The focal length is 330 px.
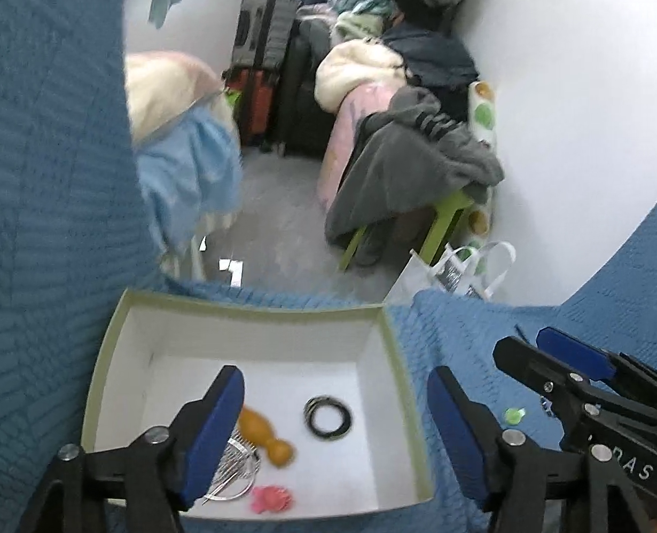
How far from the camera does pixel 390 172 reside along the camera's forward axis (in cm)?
81.0

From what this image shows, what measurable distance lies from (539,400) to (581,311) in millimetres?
225

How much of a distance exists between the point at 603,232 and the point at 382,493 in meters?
0.698

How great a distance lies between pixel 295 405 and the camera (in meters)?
0.315

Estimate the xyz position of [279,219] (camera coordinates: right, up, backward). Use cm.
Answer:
(-18.5, 17.9, -123.3)

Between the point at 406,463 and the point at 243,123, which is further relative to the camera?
the point at 243,123

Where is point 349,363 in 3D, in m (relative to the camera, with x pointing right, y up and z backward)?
(0.024, -0.109, -0.358)

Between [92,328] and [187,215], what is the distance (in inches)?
11.82

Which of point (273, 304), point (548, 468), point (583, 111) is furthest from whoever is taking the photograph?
point (583, 111)

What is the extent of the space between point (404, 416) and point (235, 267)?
85.9 centimetres

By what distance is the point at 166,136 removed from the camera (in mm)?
407

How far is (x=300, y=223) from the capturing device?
123.8cm

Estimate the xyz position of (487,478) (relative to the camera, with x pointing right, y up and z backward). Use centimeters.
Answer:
(3.8, -5.0, -5.9)

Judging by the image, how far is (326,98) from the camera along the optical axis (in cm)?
118.2

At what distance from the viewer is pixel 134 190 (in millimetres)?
278

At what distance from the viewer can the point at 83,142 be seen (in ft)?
0.600

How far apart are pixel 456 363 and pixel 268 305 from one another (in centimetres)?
25.8

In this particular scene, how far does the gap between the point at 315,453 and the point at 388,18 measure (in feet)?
5.184

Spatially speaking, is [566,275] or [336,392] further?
[566,275]

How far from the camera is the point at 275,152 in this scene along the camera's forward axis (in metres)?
1.623

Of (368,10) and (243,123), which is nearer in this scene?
(368,10)

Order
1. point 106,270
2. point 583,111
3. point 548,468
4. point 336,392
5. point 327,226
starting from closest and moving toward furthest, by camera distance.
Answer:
point 548,468 < point 106,270 < point 336,392 < point 583,111 < point 327,226

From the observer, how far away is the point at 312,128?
58.18 inches
